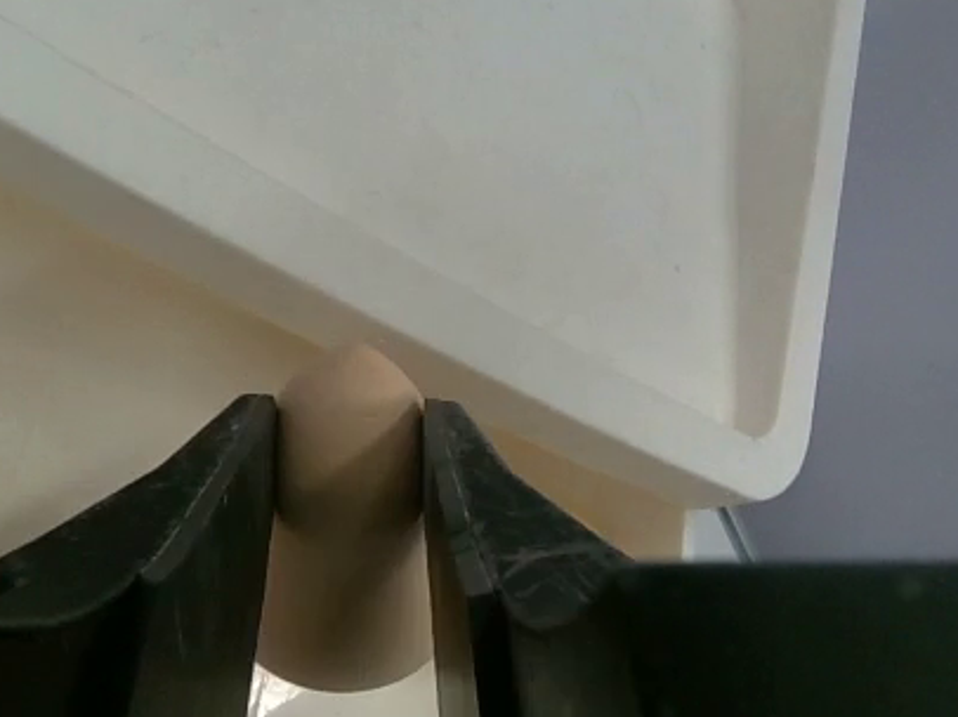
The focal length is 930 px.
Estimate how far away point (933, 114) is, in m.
0.53
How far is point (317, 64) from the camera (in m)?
0.20
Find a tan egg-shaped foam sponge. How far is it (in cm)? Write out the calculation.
Position in the image: (348, 538)
Edge pixels: (344, 347), (344, 692)
Size in pixels = 692 − 347 = 345 px
Actual size ≈ 5.3 cm
Depth = focal length × actual size ÷ size in pixels = 930 × 5.3 ÷ 345 = 14.3 cm
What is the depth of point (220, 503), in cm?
9.7
